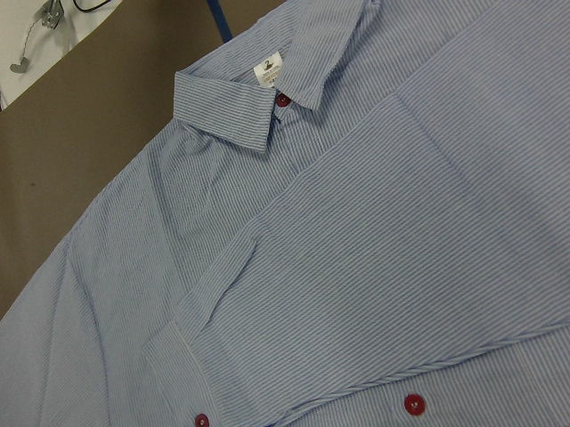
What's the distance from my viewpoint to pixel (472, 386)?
25.0 centimeters.

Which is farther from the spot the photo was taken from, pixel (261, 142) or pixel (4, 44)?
Pixel (4, 44).

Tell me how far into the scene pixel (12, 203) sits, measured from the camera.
47.0 centimeters.

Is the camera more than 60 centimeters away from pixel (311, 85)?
No.

